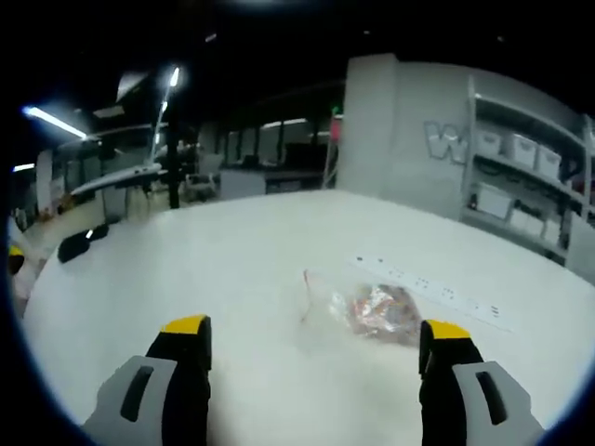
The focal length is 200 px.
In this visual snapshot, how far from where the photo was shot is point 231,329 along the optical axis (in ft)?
0.494

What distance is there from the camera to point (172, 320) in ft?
0.464

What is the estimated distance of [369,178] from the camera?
2.346 m

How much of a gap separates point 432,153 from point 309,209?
2.221 metres

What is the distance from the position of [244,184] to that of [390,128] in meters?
1.916

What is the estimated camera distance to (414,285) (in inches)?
9.30

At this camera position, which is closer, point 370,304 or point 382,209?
point 370,304

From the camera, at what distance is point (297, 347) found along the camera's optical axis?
14.2cm

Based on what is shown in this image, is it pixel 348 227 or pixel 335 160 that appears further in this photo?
pixel 335 160

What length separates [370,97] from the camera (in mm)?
2046

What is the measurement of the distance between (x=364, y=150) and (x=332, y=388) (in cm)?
255.3

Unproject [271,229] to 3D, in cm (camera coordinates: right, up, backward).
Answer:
(-8.0, 0.3, -39.0)

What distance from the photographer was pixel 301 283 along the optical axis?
0.760ft

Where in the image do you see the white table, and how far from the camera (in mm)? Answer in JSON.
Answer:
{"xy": [214, 269], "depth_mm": 235}

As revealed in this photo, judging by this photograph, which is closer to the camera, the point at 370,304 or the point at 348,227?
the point at 370,304

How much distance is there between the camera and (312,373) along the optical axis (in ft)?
0.393

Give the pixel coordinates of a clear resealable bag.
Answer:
(377, 311)

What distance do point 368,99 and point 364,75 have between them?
413mm

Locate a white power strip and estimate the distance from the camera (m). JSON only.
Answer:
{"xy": [429, 284], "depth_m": 0.239}

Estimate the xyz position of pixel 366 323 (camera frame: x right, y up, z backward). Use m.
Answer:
(0.052, -0.085, -0.164)
